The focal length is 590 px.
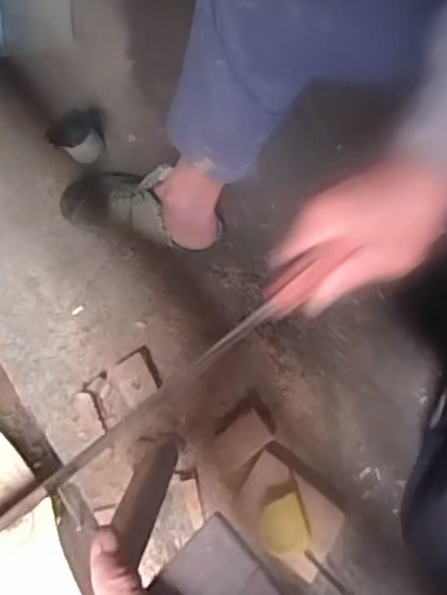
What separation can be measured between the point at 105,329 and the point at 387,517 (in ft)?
1.45

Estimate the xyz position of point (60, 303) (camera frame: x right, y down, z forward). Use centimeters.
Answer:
(-24.1, -0.3, 93.0)

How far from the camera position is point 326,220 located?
385 mm

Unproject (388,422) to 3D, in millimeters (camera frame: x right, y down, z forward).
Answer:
(216, 148, 826)

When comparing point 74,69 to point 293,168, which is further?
point 74,69

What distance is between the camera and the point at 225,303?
0.88 metres

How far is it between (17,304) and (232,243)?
1.087ft

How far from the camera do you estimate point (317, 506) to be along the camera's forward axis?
0.81m

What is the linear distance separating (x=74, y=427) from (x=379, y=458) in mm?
404

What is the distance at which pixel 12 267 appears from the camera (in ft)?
3.07

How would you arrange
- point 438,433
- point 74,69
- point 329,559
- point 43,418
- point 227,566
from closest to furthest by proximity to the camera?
point 227,566 < point 438,433 < point 329,559 < point 43,418 < point 74,69

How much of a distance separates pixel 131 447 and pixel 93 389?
9.1 cm

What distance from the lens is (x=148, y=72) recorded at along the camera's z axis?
0.99 meters

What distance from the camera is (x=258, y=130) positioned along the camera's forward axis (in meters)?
0.64

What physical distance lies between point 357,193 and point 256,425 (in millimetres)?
512

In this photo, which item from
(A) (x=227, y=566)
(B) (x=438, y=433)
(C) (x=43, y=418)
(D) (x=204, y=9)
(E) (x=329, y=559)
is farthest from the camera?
(C) (x=43, y=418)

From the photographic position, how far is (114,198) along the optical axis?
0.84 metres

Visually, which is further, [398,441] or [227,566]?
[398,441]

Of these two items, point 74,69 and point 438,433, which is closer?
point 438,433

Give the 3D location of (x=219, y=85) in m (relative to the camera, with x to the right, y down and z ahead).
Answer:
(-0.005, -0.224, 0.588)

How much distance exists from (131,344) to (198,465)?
0.18m

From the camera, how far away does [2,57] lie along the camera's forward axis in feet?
3.19

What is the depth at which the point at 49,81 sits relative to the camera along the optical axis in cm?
97.7
